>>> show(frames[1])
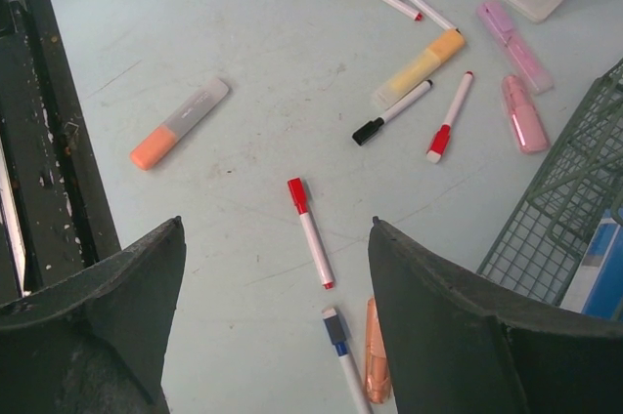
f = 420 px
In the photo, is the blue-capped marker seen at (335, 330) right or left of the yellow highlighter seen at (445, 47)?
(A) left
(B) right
A
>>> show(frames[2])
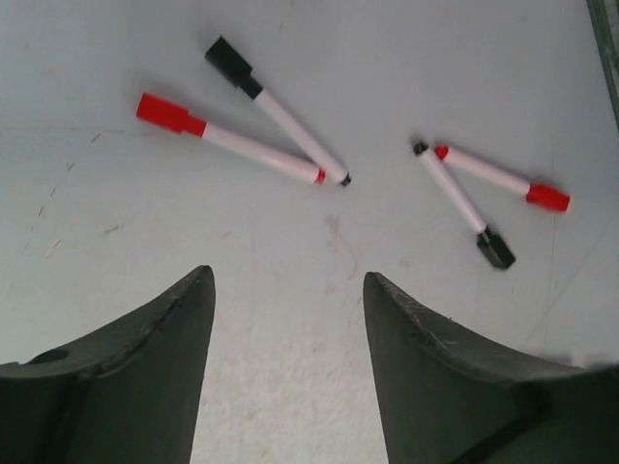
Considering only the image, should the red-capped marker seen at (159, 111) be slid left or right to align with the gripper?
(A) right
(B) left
A
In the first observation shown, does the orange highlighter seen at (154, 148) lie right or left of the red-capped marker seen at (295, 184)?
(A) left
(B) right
A
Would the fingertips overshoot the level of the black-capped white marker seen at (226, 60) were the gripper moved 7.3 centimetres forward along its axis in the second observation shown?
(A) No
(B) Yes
A
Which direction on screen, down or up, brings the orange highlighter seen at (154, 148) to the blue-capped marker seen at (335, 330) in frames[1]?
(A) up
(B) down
B
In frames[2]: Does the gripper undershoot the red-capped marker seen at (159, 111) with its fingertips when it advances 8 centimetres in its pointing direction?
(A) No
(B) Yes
B
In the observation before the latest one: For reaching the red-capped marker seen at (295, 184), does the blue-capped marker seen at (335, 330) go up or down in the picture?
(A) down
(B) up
B
